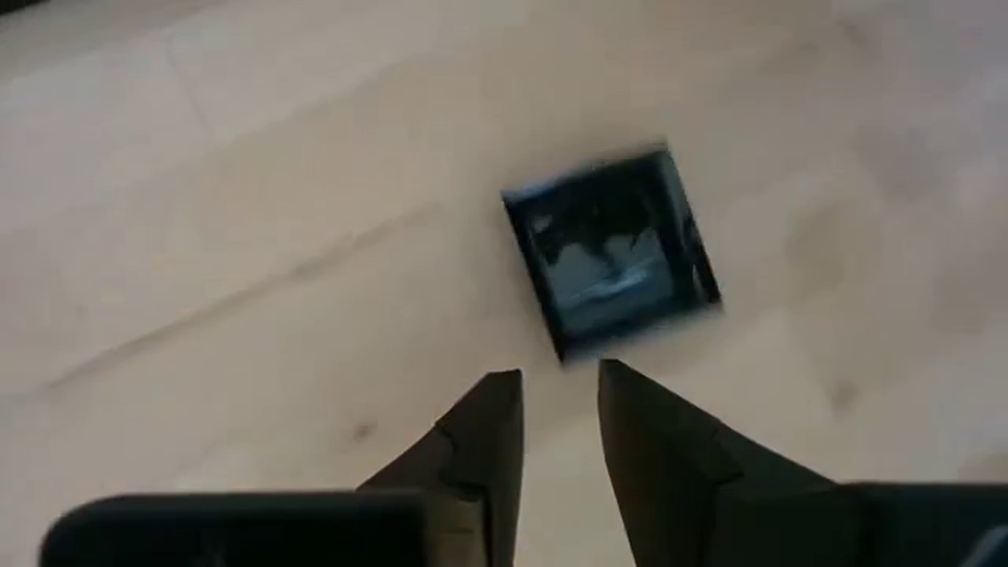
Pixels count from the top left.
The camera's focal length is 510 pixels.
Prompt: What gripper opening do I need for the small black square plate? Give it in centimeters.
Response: It's about 6.3 cm across.

